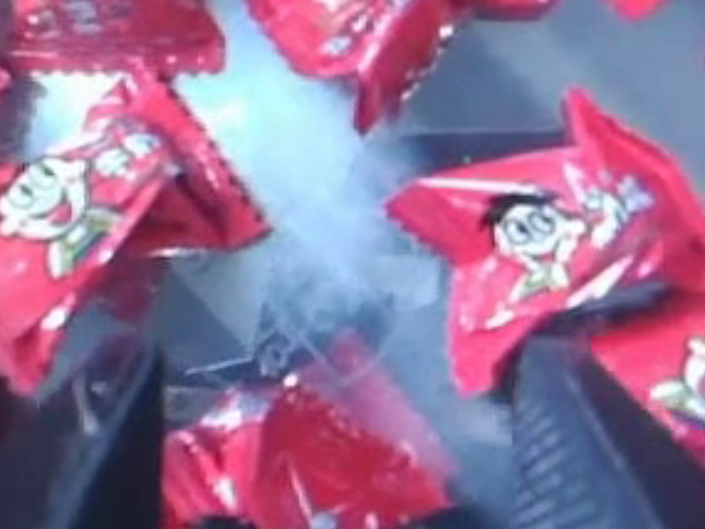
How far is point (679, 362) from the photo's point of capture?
0.15 metres

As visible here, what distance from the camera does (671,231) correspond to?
0.14m

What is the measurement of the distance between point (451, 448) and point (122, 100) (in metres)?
0.06

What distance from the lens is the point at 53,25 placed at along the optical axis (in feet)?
0.52

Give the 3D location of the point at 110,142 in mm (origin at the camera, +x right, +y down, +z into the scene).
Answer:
(-31, -15, 153)

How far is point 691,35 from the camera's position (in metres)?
0.16

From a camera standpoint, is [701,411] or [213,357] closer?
[701,411]

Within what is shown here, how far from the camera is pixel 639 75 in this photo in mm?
157

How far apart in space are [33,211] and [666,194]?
0.08 metres

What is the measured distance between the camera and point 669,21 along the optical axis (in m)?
0.16

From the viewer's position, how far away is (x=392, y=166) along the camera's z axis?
0.16m

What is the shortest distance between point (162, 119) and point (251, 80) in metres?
0.01

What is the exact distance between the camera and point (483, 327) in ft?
0.50

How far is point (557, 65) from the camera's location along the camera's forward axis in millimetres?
159

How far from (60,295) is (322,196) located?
0.120 ft

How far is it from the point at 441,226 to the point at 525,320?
1.6 cm

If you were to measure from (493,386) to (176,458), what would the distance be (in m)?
0.04

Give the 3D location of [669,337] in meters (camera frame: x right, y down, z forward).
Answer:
(0.038, 0.008, 0.147)

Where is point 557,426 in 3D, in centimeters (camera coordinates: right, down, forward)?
(1.7, 1.3, 10.4)

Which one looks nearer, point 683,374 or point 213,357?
point 683,374
